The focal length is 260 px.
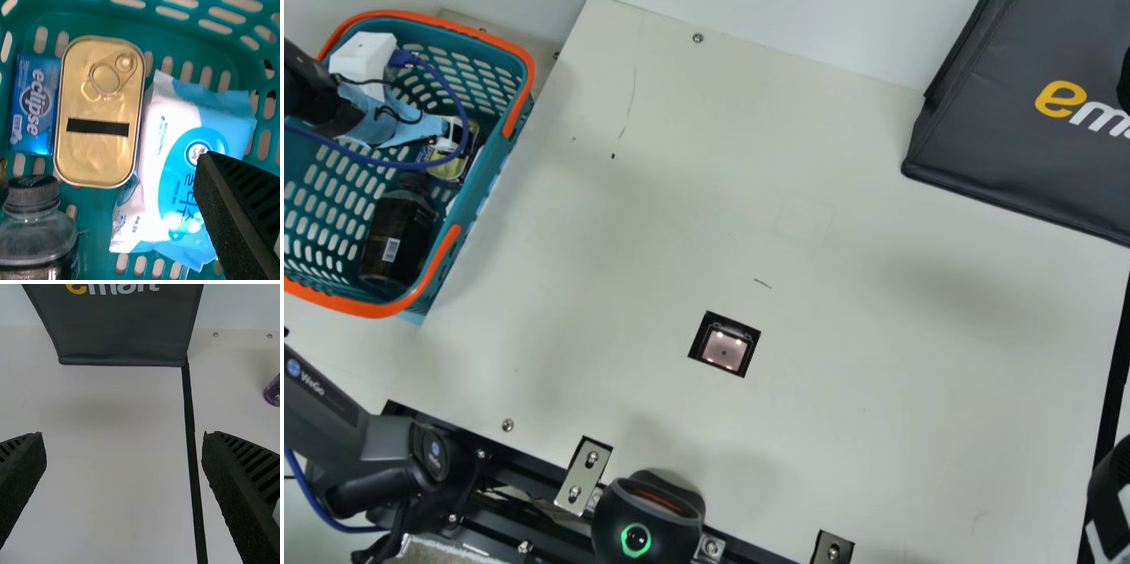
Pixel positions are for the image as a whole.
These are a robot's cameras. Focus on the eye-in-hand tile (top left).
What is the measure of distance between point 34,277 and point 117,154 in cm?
9.8

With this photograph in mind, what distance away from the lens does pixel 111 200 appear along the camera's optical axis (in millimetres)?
239

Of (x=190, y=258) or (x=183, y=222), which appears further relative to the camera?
(x=190, y=258)

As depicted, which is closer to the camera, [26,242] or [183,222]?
[26,242]

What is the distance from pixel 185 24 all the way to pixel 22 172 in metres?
0.185

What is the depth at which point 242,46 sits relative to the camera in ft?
0.695

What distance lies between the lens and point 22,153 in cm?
22.1

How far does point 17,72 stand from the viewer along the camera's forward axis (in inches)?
7.48

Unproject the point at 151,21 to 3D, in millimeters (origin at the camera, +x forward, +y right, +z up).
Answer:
(211, 9, 96)

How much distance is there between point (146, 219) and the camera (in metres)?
0.194

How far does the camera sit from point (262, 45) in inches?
7.78

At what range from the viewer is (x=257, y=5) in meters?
0.163

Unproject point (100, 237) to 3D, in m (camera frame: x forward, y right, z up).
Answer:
(0.242, -0.037, -0.091)

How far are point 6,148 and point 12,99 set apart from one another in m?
0.046

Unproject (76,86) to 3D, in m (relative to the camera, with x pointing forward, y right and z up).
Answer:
(0.173, -0.043, 0.036)

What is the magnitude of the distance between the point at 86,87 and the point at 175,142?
7.3cm

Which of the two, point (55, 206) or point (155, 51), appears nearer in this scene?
point (55, 206)

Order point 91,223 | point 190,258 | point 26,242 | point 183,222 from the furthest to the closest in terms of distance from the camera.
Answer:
point 91,223, point 190,258, point 183,222, point 26,242

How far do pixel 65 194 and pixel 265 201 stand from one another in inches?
7.22

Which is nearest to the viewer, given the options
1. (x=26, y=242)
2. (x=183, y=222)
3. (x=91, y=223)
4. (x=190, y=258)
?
(x=26, y=242)

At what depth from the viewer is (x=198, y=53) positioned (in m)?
0.231

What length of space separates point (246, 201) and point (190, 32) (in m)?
0.168

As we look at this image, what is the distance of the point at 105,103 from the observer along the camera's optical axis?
7.01 inches
